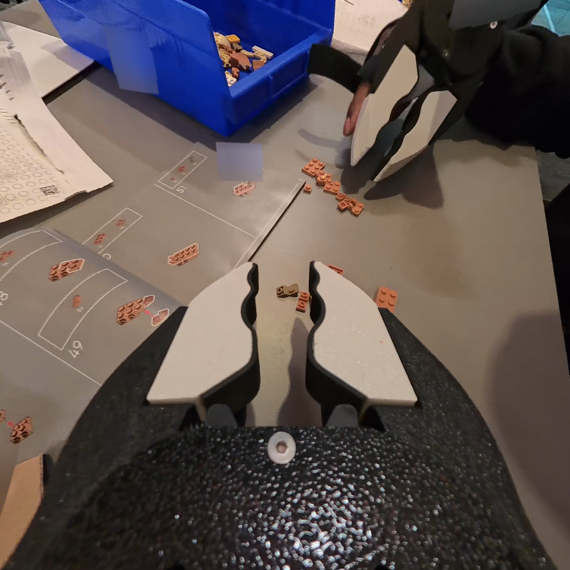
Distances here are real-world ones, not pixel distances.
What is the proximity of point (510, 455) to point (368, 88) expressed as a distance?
314mm

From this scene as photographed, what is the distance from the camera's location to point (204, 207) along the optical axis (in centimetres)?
22.6

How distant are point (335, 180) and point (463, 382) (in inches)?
8.71

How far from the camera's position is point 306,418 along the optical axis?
6.45 inches

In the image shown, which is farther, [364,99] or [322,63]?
[322,63]

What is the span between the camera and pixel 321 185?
0.256 meters

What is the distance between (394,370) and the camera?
6.9 centimetres

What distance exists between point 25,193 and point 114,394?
24.9 cm

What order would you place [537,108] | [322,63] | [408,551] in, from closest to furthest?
[408,551] → [322,63] → [537,108]

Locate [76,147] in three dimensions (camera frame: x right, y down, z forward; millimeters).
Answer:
(-209, -138, 240)

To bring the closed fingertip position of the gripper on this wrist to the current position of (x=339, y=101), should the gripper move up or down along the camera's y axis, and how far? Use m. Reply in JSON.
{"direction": "up", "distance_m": 0.240}

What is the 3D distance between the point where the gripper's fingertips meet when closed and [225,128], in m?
0.207

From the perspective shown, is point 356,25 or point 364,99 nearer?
point 364,99

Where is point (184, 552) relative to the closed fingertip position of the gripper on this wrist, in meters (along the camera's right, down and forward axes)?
(-0.015, 0.052, -0.106)

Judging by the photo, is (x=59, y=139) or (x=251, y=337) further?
(x=59, y=139)

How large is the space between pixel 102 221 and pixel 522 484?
37.3 centimetres

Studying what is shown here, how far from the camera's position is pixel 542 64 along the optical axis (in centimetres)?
26.7

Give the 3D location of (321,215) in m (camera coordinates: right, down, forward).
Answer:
(0.036, -0.069, 0.240)

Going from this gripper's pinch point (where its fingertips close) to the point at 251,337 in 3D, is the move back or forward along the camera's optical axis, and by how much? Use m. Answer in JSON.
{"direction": "back", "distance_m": 0.063}

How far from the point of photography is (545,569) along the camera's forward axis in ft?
0.127

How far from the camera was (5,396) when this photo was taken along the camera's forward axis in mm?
142

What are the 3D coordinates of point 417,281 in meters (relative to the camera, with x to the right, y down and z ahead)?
(0.122, -0.003, 0.219)

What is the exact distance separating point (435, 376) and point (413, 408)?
1.4 cm

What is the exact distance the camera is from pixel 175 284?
190 millimetres

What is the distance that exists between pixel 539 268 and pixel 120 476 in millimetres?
351

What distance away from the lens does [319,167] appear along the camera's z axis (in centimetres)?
26.4

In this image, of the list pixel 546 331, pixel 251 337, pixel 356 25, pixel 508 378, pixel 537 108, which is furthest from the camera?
pixel 356 25
